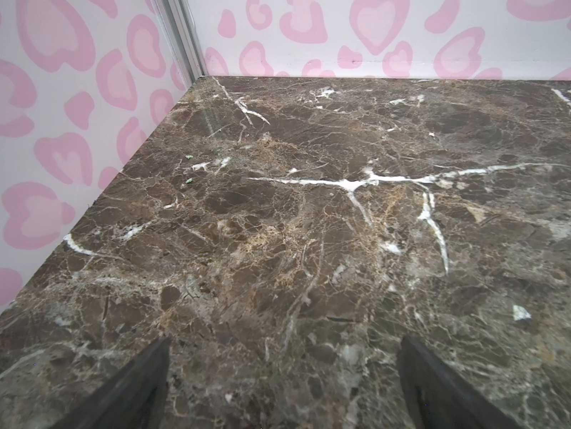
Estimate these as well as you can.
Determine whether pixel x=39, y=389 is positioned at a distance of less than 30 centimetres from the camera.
yes
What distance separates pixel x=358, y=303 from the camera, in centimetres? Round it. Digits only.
17
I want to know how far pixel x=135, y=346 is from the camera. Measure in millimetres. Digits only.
164
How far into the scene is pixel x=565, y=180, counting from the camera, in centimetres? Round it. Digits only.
21
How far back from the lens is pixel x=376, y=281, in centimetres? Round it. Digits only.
17
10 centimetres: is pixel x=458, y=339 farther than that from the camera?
yes
